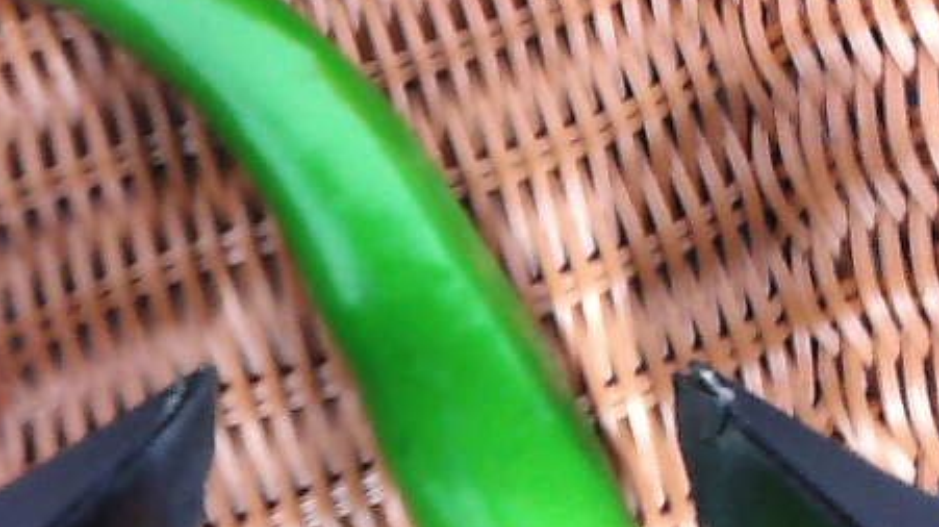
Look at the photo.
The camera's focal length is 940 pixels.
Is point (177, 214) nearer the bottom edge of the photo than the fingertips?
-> no
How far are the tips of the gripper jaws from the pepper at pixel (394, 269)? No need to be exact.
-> 2 centimetres
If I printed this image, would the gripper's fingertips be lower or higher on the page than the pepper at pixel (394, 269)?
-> lower
